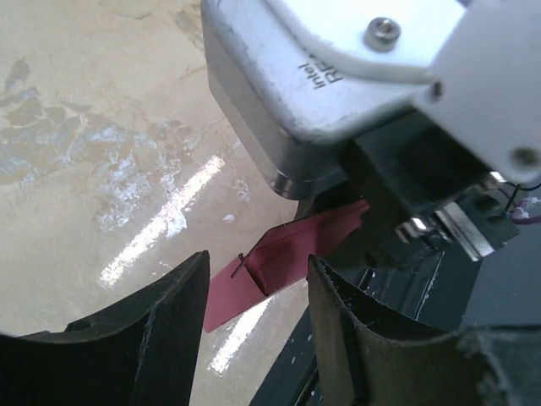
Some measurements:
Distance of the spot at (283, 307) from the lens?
The spot at (283, 307) sits 29.9 centimeters from the camera.
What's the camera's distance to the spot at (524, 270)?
The spot at (524, 270) appears at a camera distance of 40.3 centimeters.
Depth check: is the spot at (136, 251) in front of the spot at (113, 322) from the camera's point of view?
no
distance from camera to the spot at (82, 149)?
From the look of it, the spot at (82, 149) is 28.1 centimeters from the camera.
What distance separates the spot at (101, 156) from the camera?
The spot at (101, 156) appears at a camera distance of 28.4 centimeters.
